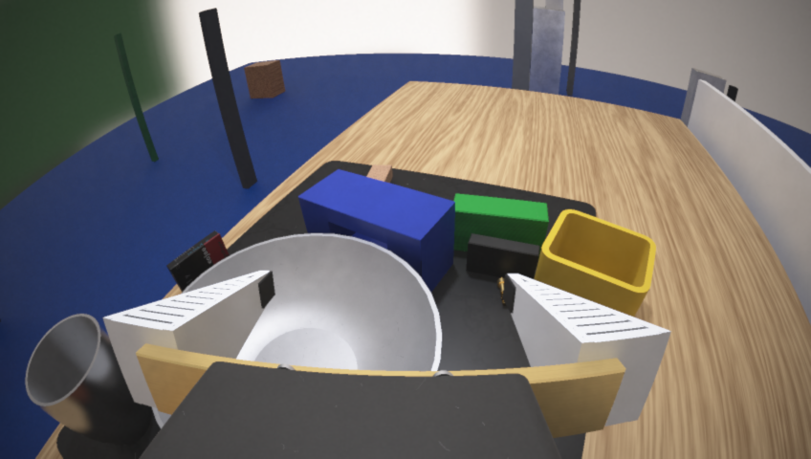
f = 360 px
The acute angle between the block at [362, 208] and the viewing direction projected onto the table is 55°.
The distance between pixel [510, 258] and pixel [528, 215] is 4 cm.
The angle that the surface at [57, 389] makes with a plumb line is 4°.
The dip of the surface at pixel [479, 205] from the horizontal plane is 0°.
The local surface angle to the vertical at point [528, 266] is 0°.
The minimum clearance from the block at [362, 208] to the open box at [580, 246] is 8 cm.
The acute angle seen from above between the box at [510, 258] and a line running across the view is 20°.
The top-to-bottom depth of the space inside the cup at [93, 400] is 8 cm.
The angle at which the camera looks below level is 37°.
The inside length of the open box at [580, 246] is 7 cm.
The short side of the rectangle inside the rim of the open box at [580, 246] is 6 cm.
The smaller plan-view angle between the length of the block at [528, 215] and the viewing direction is 73°.
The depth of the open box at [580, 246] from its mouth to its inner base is 5 cm.
